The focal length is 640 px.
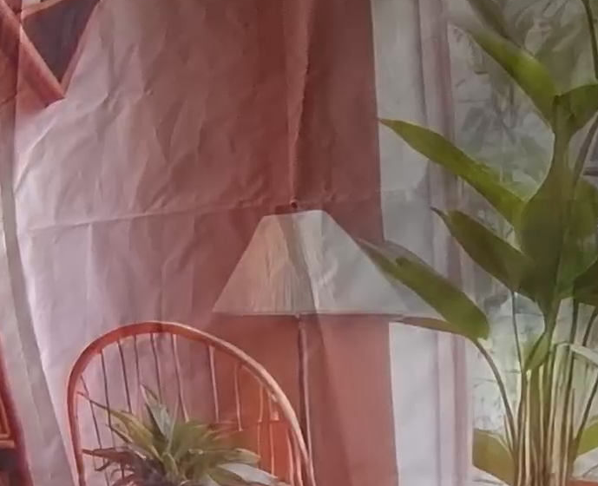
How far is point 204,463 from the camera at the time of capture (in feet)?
2.835

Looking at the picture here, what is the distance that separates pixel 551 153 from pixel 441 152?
0.397ft

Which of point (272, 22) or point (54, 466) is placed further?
point (54, 466)

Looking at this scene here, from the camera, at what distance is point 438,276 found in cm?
72.1

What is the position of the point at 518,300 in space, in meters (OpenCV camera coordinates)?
(0.239, 0.059, 0.686)

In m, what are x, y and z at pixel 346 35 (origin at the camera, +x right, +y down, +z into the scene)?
(0.051, -0.247, 0.742)

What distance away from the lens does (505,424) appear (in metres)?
0.702

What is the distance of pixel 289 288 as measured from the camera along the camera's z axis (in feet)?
2.592

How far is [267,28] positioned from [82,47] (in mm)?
300

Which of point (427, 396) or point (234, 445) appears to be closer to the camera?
point (427, 396)

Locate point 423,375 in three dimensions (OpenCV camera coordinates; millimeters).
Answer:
(145, 152, 736)

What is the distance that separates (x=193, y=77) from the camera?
824mm

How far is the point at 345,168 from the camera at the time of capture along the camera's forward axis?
29.66 inches

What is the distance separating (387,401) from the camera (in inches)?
29.80

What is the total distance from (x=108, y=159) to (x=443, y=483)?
622 millimetres

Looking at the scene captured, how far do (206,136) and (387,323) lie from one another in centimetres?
32.7

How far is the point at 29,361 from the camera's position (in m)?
0.988

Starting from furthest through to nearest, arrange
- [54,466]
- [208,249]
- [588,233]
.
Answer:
[54,466] → [208,249] → [588,233]

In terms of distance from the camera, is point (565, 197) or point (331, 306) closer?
point (565, 197)

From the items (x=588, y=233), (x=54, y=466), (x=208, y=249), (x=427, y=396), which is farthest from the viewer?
(x=54, y=466)

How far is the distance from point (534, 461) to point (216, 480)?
1.421 ft

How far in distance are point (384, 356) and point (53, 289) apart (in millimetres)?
518

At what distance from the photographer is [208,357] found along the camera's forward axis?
0.844 meters
